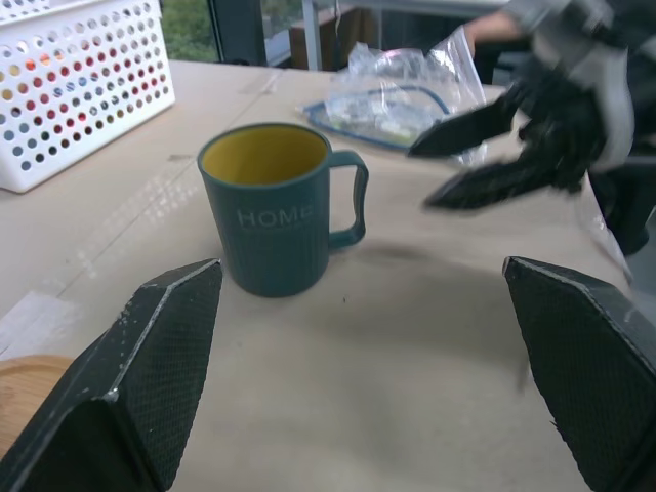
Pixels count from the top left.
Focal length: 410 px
<question>What distance separates the mug at (274, 210) from the surface at (380, 398)?</question>
<answer>11.5 cm</answer>
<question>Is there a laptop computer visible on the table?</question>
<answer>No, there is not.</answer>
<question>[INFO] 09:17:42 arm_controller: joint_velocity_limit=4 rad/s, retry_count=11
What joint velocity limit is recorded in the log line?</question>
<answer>The recorded joint velocity limit is 4 rad/s.</answer>
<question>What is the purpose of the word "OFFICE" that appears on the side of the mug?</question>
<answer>The word on the side of the mug is "HOME" rather than "OFFICE", and it appears to be decorative.</answer>
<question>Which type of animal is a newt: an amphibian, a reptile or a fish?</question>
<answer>A newt is an amphibian.</answer>
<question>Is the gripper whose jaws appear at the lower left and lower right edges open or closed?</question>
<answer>The gripper is open.</answer>
<question>Work out how much farther the mug at (274, 210) lies from the camera than the surface at (620, 352) does.</question>
<answer>16.2 cm</answer>
